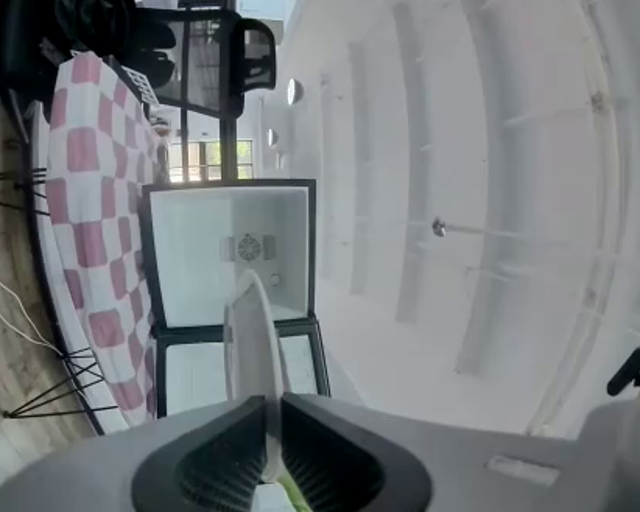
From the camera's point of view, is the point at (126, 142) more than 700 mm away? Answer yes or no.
no

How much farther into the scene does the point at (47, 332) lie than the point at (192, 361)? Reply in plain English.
It's 131 mm deeper.

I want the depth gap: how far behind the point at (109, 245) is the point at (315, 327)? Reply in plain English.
My estimate is 309 mm.

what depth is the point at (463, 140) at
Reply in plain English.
Approximately 2868 mm.

